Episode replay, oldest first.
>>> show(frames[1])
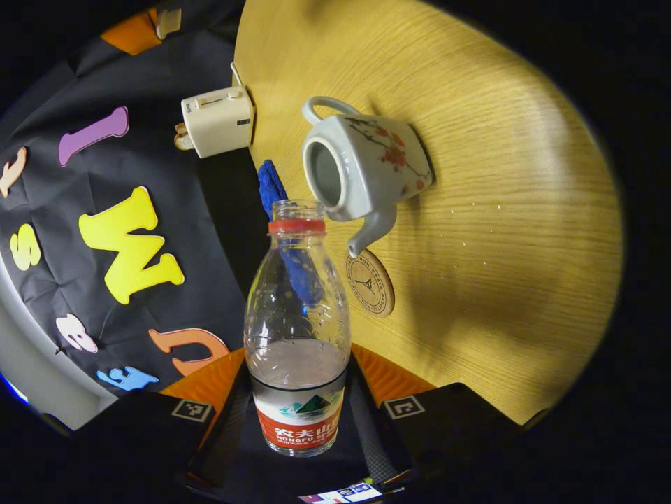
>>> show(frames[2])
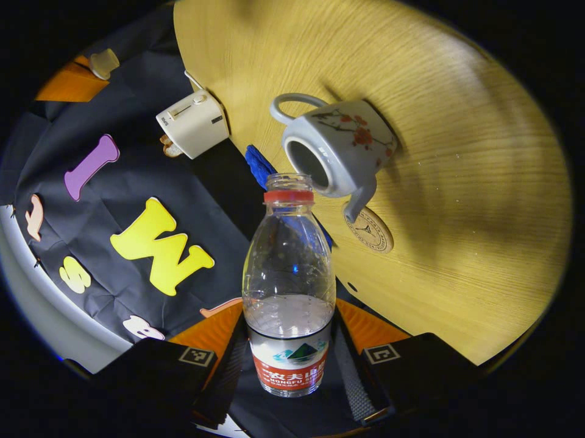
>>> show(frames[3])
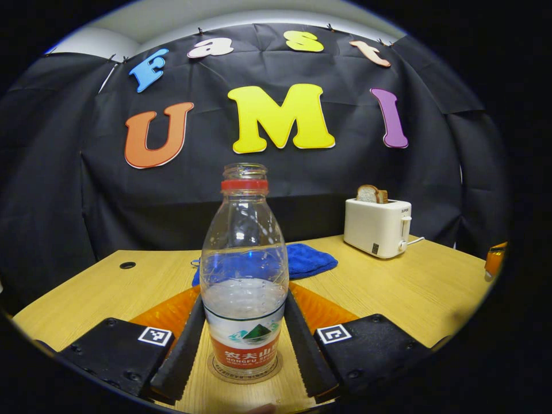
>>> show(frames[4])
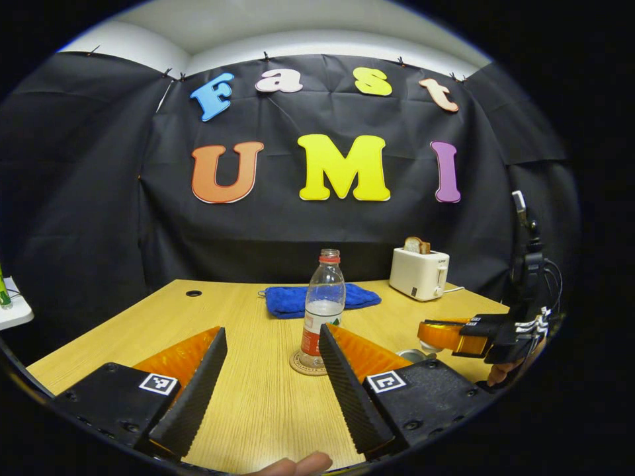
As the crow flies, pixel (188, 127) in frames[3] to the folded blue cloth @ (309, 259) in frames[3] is 584 millimetres.
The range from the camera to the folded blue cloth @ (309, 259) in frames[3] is 406 millimetres.
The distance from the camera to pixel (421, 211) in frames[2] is 135 millimetres.
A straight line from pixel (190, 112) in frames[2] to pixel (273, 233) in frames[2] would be 455 millimetres long.
